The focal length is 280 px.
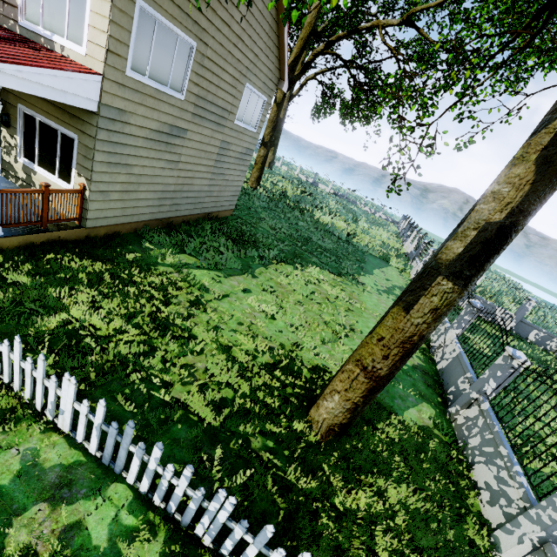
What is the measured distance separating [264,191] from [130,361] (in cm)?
2008

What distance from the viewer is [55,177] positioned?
7.13 meters

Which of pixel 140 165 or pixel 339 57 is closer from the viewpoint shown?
pixel 140 165

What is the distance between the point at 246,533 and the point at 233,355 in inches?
130

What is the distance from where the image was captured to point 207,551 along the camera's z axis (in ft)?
10.4

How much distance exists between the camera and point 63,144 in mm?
6770

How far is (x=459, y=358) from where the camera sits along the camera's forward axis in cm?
867

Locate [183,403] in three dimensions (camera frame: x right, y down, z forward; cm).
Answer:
(-158, 207, 462)

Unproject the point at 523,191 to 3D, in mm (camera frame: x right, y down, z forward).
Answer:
(2874, -1026, 3268)

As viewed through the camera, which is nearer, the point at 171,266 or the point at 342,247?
the point at 171,266

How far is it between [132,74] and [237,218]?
27.9 ft

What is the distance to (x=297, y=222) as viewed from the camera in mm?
19234

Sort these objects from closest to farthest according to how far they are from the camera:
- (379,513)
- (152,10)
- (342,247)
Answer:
(379,513)
(152,10)
(342,247)

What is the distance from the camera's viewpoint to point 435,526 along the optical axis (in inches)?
178

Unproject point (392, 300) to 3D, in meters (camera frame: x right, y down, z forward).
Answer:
(5.53, 1.07, 13.47)

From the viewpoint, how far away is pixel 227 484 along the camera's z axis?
387 cm

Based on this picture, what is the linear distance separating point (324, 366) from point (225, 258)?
194 inches

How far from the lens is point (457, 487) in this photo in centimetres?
541

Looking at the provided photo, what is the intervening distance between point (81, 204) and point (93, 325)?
3.59 m

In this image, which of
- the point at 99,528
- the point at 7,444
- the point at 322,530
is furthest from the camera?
the point at 322,530

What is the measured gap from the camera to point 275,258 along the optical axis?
1193cm

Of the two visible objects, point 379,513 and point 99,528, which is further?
point 379,513

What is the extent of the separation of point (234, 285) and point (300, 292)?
2614 millimetres
